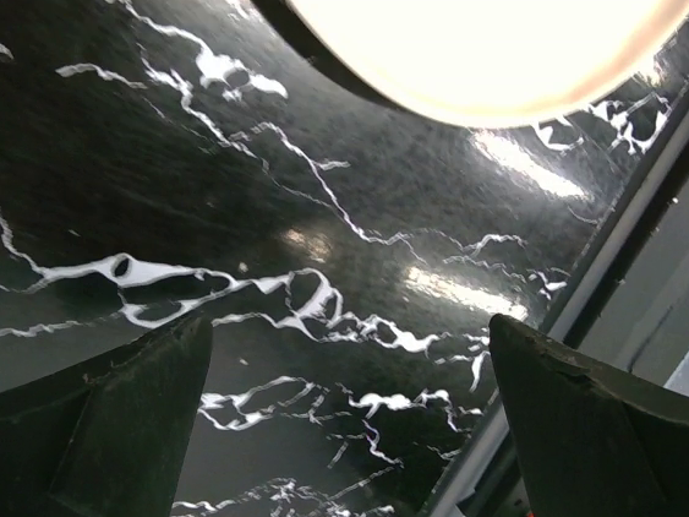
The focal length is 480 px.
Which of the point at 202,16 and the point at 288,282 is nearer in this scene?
the point at 202,16

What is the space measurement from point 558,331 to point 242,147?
204mm

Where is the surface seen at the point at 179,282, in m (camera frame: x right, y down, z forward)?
(-0.054, 0.008, 0.158)

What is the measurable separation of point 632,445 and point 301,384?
5.55 inches

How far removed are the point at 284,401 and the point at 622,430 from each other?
0.144 m

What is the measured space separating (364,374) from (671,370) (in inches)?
10.01

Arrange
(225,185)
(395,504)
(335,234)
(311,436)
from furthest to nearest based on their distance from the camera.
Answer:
(395,504) > (311,436) > (335,234) > (225,185)

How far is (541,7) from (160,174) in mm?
137

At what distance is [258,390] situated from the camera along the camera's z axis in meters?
0.190

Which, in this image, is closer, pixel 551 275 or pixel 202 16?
pixel 202 16

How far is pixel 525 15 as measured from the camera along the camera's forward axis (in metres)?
0.159

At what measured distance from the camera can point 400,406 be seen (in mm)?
229

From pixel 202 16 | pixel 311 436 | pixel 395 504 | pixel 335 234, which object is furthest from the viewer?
pixel 395 504

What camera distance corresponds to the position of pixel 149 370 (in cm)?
10.4

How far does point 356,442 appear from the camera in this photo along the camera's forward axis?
8.95 inches

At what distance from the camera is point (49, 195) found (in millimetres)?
132

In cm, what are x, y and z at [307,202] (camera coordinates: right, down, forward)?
(-1.2, -1.9, 16.5)

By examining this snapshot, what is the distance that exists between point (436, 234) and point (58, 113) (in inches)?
5.28

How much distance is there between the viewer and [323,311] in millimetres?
187

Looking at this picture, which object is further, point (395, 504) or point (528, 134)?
point (395, 504)

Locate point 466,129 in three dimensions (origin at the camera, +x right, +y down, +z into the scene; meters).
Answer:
(0.046, -0.049, 0.179)

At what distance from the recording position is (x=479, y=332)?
0.230m

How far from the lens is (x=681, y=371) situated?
1.108 ft
